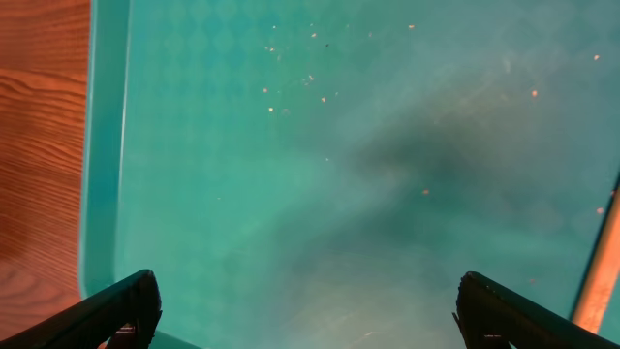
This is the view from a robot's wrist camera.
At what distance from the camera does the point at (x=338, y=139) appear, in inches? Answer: Around 6.1 inches.
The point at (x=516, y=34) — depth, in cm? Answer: Around 12.7 centimetres.
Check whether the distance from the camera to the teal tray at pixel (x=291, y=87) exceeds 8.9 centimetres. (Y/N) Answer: Y.
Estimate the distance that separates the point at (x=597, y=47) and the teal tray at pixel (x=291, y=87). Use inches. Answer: Around 5.0 inches.
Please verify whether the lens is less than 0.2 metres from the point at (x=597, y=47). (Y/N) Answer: Y.
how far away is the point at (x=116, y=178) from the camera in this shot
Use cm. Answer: Around 21.0 centimetres.
